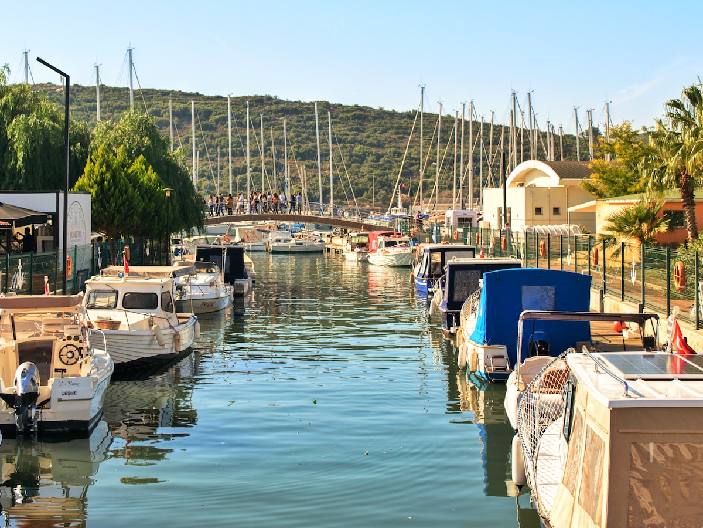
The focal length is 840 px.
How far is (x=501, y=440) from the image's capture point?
14.7m

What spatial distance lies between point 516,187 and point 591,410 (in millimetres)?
53790

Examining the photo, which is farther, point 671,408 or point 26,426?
point 26,426

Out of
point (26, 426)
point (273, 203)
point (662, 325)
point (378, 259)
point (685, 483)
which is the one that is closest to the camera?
point (685, 483)

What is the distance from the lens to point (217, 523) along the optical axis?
34.7 ft

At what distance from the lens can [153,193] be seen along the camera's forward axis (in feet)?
149

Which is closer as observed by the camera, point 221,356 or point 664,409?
point 664,409

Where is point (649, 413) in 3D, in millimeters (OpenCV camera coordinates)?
(2484, 1246, 7173)

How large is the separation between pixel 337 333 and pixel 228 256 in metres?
12.7

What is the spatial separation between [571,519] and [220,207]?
67.2 meters

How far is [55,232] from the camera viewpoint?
3276 centimetres

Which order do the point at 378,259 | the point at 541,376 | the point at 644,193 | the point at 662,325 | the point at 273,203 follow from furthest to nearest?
the point at 273,203
the point at 378,259
the point at 644,193
the point at 662,325
the point at 541,376

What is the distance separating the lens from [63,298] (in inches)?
602

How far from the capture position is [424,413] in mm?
16681

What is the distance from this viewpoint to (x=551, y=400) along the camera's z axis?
40.6 ft

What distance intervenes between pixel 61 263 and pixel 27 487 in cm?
2070

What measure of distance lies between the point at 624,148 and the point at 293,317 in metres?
28.6

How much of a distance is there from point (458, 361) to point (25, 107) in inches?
1262

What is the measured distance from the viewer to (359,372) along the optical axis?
20.9 metres

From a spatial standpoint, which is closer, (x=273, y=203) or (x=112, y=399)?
(x=112, y=399)

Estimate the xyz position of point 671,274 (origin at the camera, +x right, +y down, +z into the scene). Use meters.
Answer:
(8.15, 0.28, 21.98)

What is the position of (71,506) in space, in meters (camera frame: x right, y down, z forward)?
(-3.74, 3.23, 11.04)

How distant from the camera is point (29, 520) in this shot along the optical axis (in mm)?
10580
